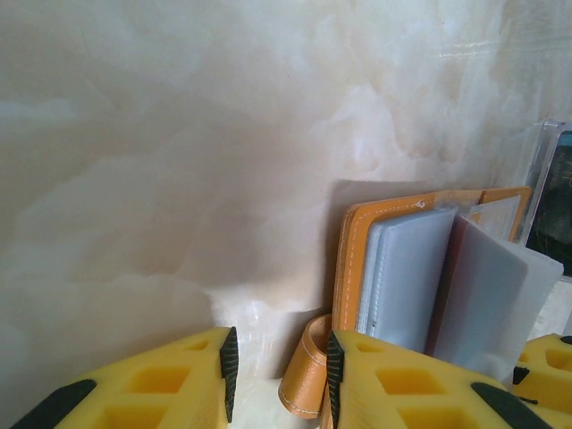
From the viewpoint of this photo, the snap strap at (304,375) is 11.1 cm away.
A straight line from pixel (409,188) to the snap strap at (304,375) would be 8.3 cm long.
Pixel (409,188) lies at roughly 14.2 cm from the camera.
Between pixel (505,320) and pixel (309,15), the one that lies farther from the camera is pixel (505,320).
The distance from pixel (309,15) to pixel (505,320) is 11.7 cm.
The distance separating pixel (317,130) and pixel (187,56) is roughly 4.2 cm.
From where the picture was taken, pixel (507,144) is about 19.8 cm away.
